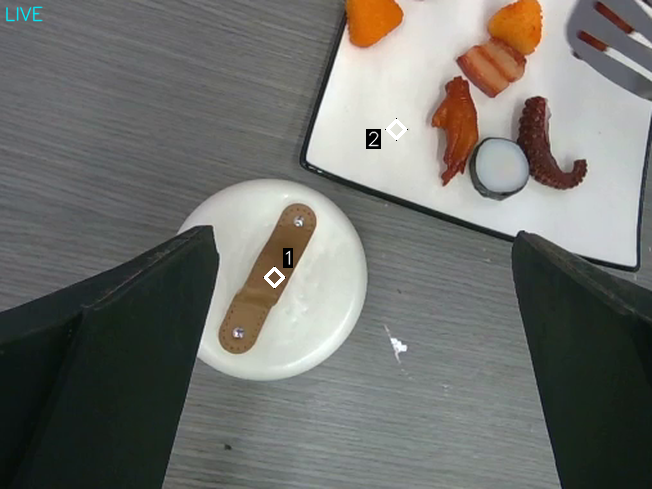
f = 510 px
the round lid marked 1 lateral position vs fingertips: 4.5cm left.
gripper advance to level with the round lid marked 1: 3.7cm.
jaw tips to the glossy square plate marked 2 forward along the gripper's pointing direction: 13.2cm.
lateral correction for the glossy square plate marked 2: 1.7cm right.
